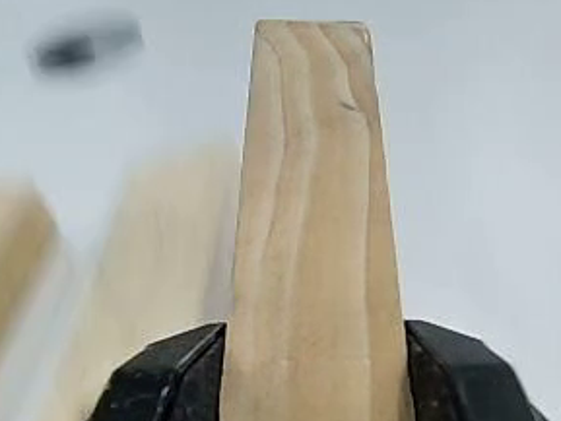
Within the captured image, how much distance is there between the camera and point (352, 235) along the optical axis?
107mm

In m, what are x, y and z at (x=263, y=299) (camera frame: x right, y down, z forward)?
(-0.003, 0.015, 0.099)

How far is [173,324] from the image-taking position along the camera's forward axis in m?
0.12

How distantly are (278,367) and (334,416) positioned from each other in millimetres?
12

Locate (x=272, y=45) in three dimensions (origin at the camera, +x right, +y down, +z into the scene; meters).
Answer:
(-0.001, -0.039, 0.150)

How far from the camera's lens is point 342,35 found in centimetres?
15.1

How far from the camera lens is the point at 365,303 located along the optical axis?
3.76 inches

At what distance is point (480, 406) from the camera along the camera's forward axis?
63mm

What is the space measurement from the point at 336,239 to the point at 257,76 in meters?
0.05

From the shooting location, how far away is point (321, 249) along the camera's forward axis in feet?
0.35

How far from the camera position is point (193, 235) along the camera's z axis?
0.15 meters

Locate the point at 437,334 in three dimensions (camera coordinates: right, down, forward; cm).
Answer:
(2.4, 1.9, 8.7)

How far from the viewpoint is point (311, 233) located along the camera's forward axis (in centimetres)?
10.9

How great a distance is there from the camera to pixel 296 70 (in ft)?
0.47
